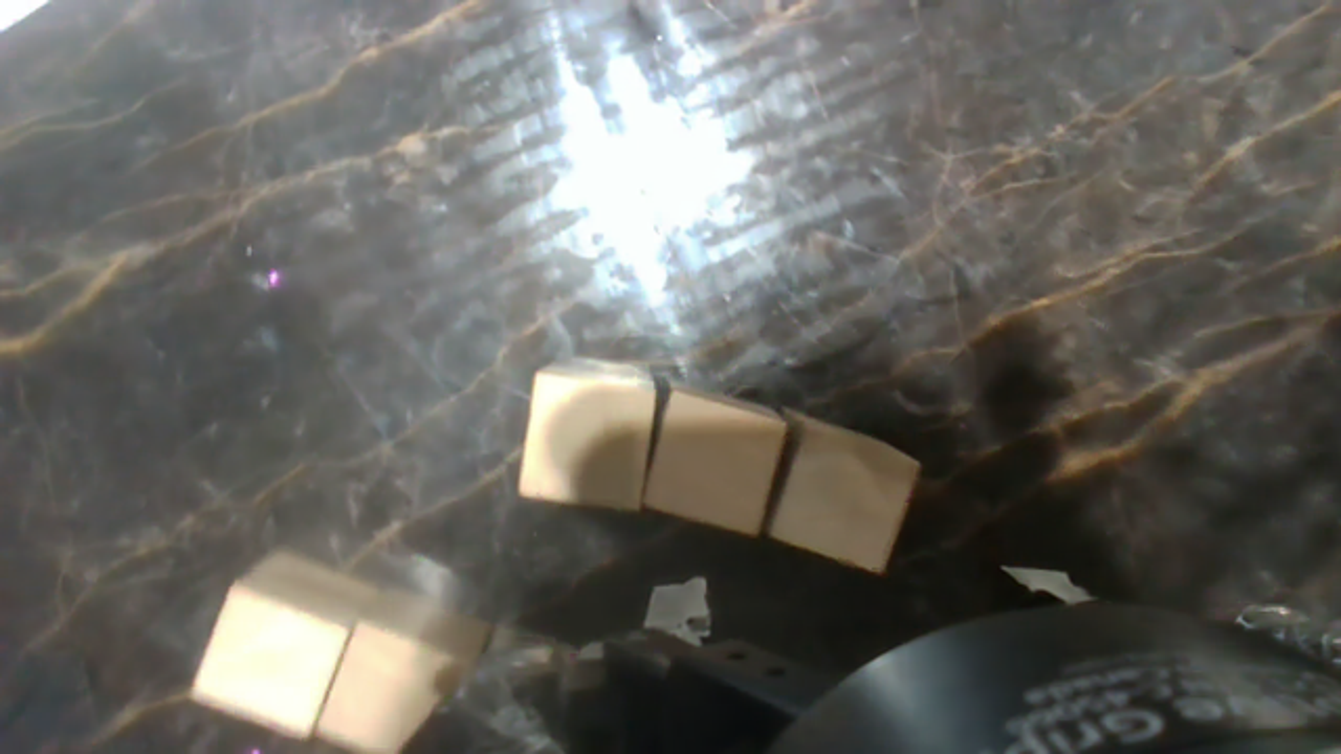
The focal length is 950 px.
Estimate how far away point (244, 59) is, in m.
0.246
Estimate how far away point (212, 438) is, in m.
0.252
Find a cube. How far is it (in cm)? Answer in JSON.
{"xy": [849, 482], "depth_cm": 23.4}
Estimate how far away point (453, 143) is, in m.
0.251
